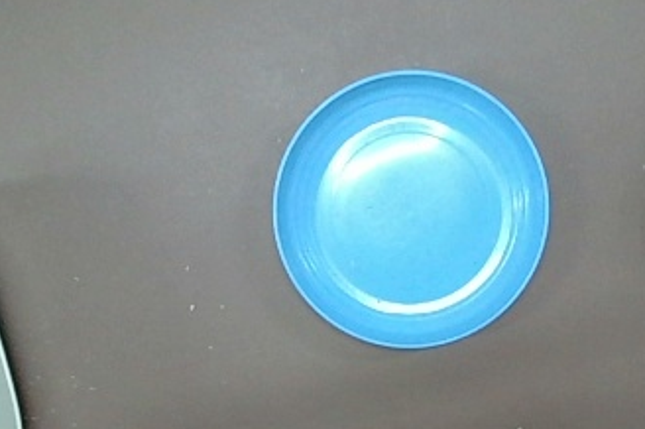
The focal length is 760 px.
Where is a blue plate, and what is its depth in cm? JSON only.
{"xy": [411, 191], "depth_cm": 56.4}
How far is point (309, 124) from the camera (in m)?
0.54
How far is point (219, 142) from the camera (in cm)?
56.9
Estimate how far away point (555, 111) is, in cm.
56.1
